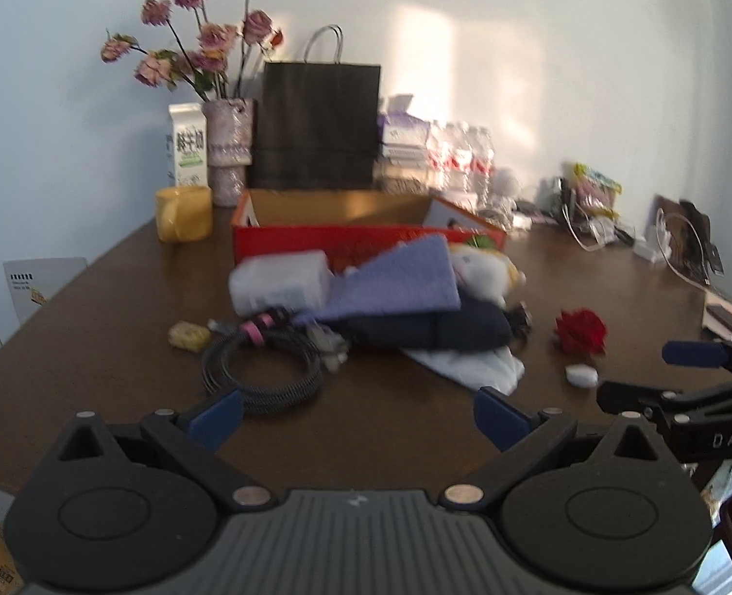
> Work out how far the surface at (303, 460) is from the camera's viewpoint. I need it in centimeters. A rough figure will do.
~19 centimeters
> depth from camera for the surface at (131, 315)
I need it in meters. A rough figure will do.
~0.31 meters
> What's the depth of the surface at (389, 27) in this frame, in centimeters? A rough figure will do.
~70 centimeters
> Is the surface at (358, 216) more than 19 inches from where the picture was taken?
yes
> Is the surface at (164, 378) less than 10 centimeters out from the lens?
no
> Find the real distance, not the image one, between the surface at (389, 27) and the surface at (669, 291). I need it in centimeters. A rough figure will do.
~86 centimeters
